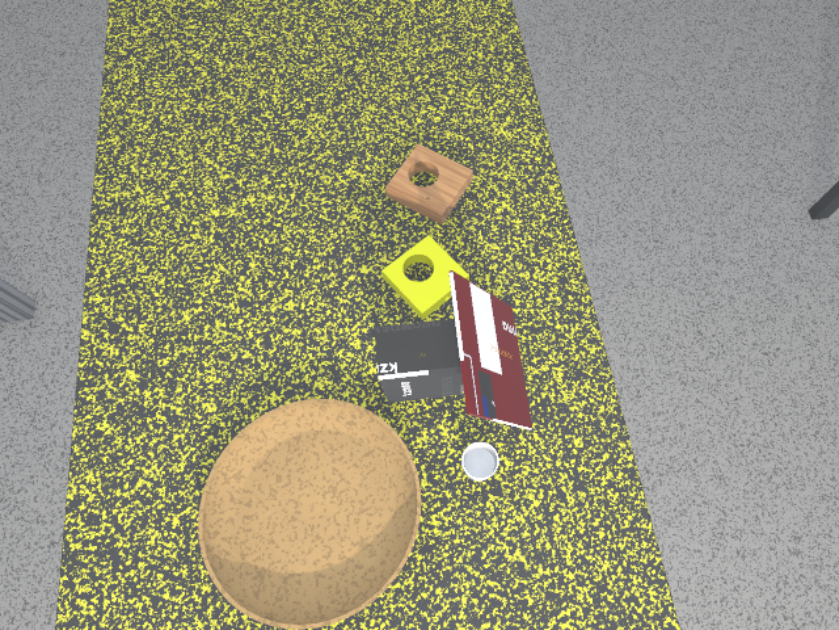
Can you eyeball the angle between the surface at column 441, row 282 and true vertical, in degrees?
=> 90
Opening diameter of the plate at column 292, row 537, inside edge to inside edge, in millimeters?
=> 177
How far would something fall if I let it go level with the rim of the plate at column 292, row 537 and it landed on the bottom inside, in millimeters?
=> 21
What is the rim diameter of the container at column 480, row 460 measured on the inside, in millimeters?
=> 30
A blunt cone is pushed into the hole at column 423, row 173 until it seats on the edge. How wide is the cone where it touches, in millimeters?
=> 33
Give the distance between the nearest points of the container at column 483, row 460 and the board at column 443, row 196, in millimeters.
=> 238
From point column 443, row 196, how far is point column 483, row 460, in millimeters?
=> 275
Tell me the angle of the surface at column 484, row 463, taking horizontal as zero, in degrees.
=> 0
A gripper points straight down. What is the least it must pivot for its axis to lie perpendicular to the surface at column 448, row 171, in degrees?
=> 0
